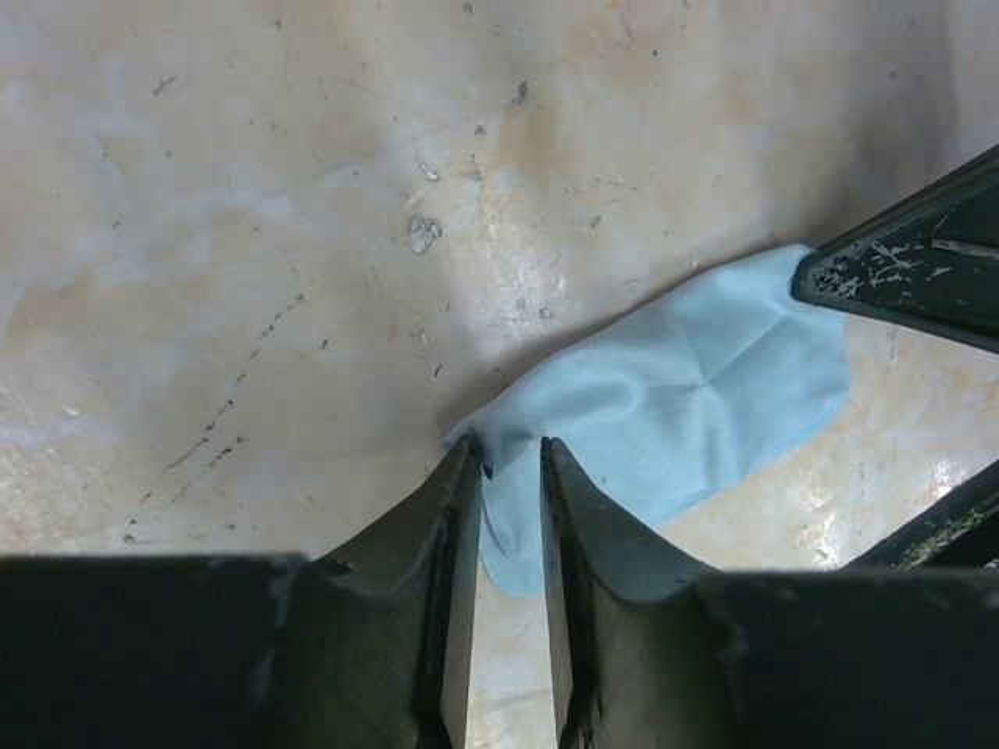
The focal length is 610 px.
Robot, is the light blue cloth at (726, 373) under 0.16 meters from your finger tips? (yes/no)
yes
